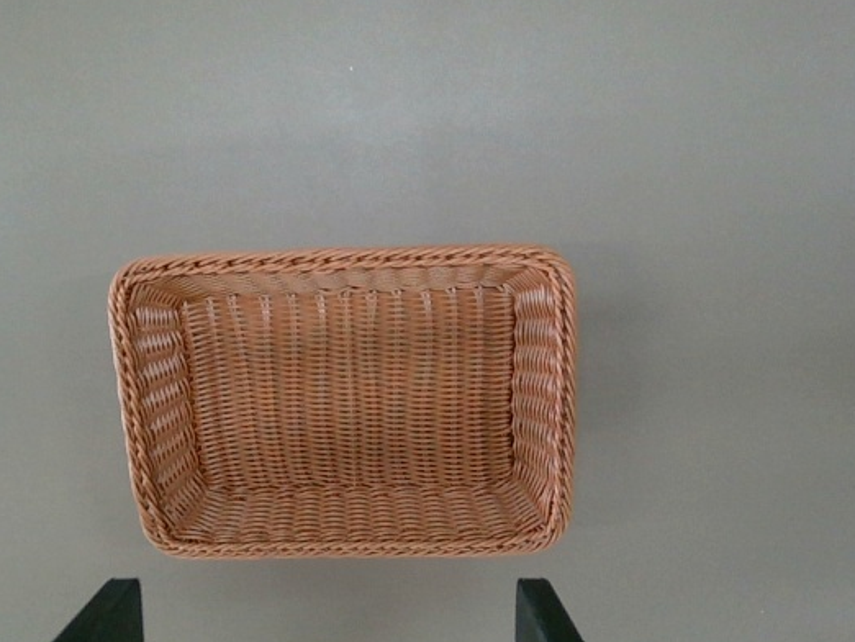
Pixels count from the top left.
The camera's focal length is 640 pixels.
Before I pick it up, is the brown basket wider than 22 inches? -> no
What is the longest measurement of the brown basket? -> I'd say 13.4 inches.
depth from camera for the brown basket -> The camera is 21.1 inches from the brown basket.
